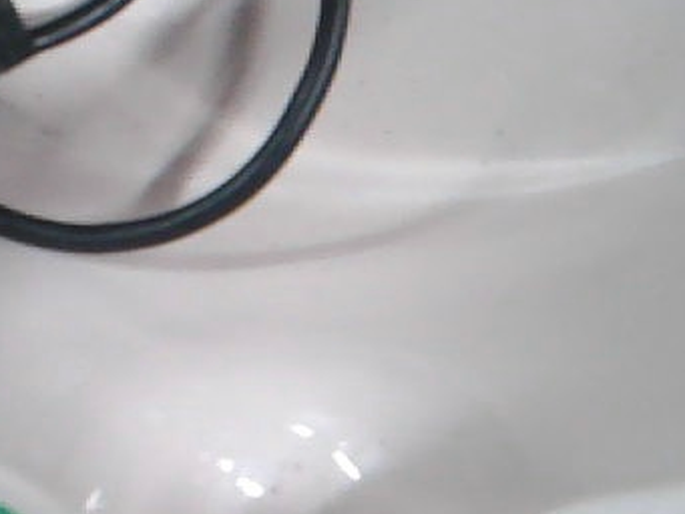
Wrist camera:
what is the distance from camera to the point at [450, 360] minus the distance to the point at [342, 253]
-24 mm
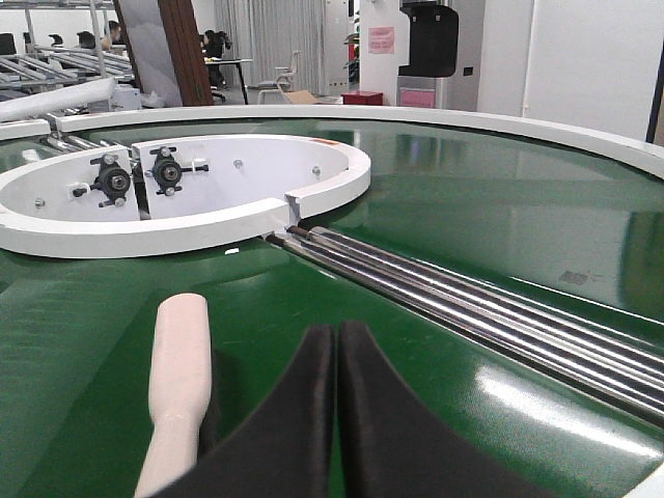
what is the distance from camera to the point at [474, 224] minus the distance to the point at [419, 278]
157 mm
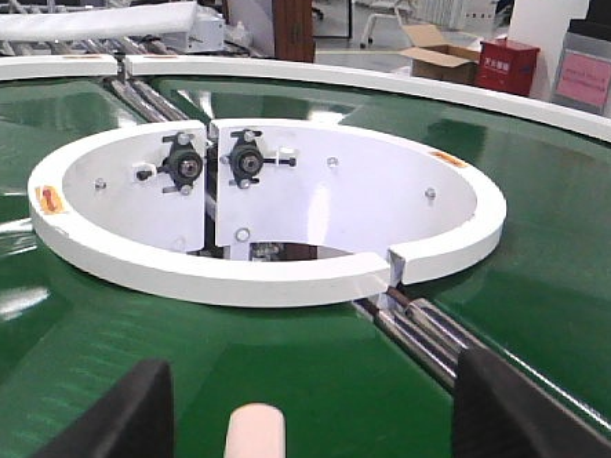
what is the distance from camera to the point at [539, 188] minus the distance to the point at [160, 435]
1031 mm
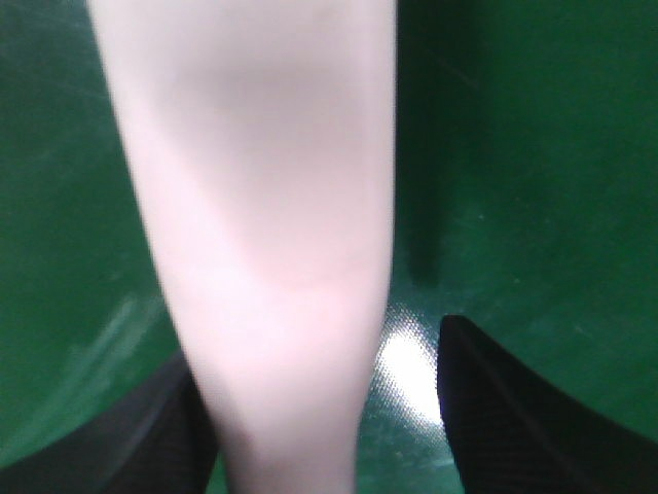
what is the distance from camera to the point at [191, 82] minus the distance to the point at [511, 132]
-61 mm
